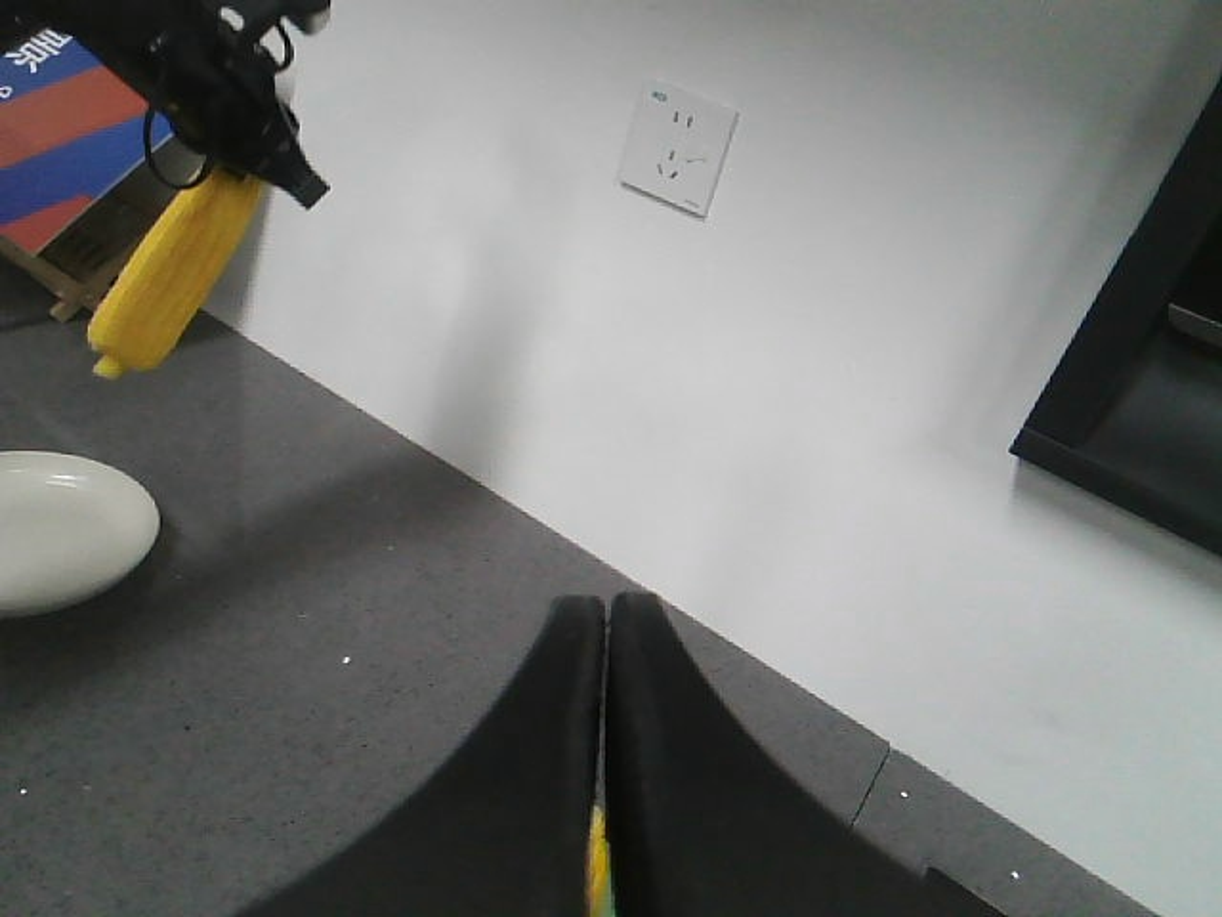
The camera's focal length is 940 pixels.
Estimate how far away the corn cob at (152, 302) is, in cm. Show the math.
Actual span ≈ 15.2 cm
Endpoints: (103, 378), (234, 176)
Span in pixels = sqrt((234 - 103)^2 + (378 - 176)^2) = 241 px
Depth = focal length * actual span / span in pixels = 940 * 15.2 / 241 = 59.3 cm
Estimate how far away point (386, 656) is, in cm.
74.2
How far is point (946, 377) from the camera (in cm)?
70.8
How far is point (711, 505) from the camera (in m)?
0.85
